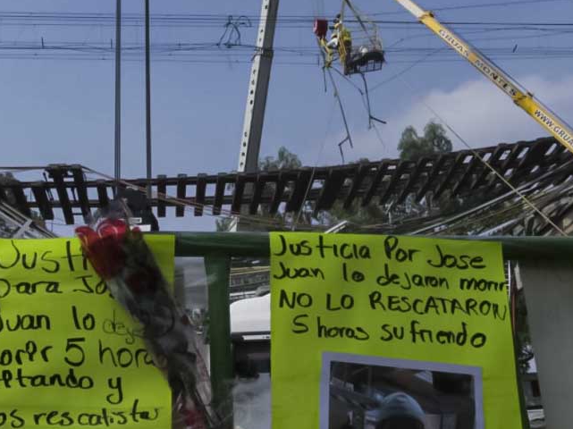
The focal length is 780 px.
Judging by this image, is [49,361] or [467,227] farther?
[467,227]

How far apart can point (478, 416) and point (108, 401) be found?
3.04 feet

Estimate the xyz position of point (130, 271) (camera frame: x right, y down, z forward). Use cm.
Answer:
(-38, 14, 191)

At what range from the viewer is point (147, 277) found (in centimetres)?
191

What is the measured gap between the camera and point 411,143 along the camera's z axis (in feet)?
119

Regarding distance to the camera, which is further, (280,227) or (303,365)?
(280,227)

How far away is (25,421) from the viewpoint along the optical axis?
1830 millimetres

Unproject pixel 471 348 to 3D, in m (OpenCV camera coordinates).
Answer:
(0.48, 0.35, 2.04)

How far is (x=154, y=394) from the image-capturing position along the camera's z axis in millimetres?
1873

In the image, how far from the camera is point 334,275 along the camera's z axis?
2.04 m

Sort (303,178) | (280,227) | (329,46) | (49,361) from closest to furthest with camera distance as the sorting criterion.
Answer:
(49,361) < (280,227) < (303,178) < (329,46)

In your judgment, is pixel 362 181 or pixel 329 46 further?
pixel 329 46

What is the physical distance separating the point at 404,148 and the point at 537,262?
34.5 meters

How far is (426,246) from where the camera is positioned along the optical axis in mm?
2132

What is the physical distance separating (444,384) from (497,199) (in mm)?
10545

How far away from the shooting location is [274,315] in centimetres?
197

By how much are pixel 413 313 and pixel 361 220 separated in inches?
627

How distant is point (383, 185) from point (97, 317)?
12.4m

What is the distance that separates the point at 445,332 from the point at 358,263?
0.29 metres

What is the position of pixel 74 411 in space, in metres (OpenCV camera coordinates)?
(-0.51, 0.47, 1.85)

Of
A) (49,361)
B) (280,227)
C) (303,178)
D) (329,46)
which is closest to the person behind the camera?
(49,361)

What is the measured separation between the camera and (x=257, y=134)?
18465 mm

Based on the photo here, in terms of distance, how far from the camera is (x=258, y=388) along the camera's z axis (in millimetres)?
1974
